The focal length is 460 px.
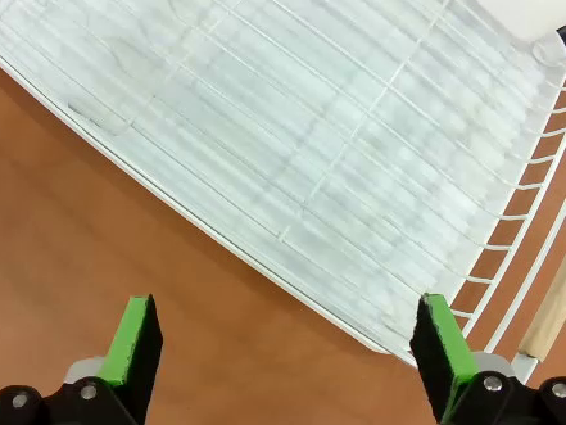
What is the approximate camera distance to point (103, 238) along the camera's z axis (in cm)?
28.8

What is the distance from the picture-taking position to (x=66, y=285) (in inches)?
11.11

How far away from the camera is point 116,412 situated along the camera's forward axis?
0.292 ft

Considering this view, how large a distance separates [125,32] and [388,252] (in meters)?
0.24

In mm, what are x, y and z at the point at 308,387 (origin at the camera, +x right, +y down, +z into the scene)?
(16, 117, 296)

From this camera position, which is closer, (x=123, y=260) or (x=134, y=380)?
(x=134, y=380)

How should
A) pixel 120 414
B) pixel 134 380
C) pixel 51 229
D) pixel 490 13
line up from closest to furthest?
pixel 120 414 < pixel 134 380 < pixel 51 229 < pixel 490 13

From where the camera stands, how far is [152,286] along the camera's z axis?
0.29m

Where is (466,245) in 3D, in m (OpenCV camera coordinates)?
(0.131, 0.025, 0.316)

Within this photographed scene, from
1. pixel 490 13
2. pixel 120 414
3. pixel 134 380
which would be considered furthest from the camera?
pixel 490 13

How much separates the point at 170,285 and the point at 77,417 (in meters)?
0.20

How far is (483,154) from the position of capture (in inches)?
12.60

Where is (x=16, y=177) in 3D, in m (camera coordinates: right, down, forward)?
(-0.183, -0.022, 0.283)

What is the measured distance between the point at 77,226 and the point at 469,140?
28.0cm

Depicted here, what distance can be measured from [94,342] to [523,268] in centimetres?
31.3

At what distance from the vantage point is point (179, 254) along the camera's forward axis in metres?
0.29

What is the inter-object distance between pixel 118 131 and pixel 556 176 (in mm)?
335

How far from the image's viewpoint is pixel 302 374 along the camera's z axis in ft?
0.97

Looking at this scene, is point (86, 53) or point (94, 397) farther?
point (86, 53)

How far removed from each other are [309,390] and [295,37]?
242 mm

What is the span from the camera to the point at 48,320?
0.28 meters

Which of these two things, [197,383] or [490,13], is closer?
[197,383]

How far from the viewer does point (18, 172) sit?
28.3cm
